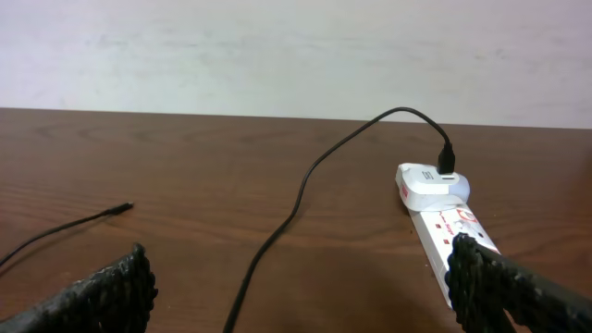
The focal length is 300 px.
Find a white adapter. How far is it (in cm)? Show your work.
Position in the image: (435, 193)
Edges: (420, 237), (473, 214)
Span in the image = √((473 − 420)² + (237 − 214)²) = 58 px
Actual span ≈ 6.6 cm
Distance = focal length × actual span ÷ span in the image = 300 × 6.6 ÷ 58 = 34.1 cm
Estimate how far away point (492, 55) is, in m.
0.54
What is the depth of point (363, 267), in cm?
30.2
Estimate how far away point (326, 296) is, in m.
0.27
